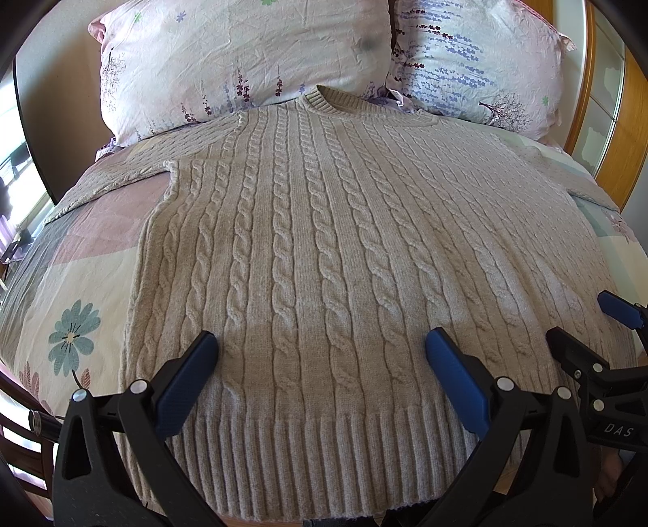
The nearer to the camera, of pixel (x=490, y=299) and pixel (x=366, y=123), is pixel (x=490, y=299).
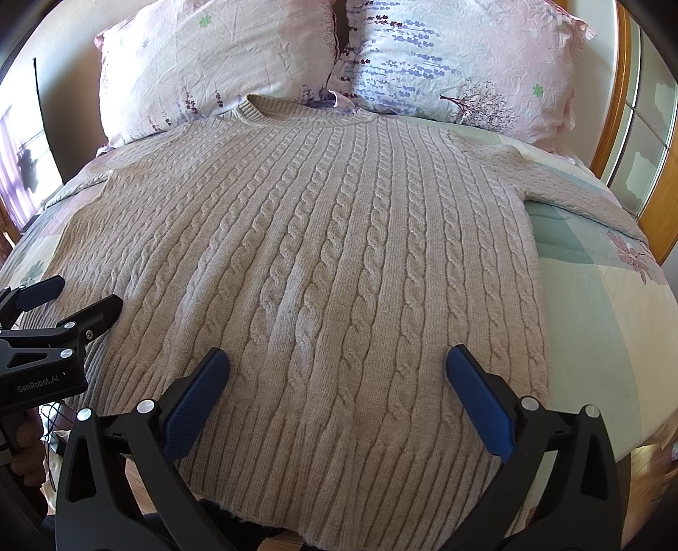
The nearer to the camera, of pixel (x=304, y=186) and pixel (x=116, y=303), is pixel (x=116, y=303).
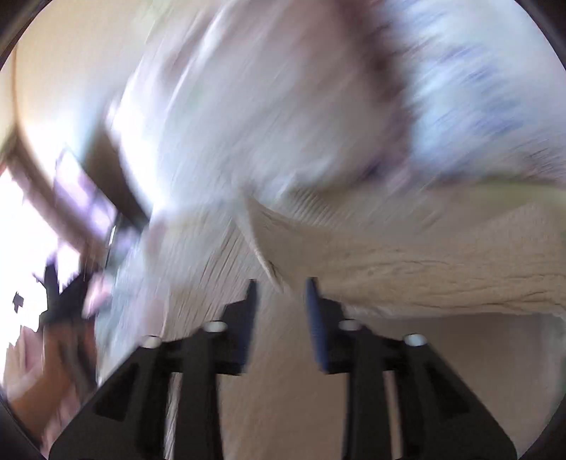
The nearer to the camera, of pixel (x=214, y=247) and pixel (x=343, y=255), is pixel (x=343, y=255).
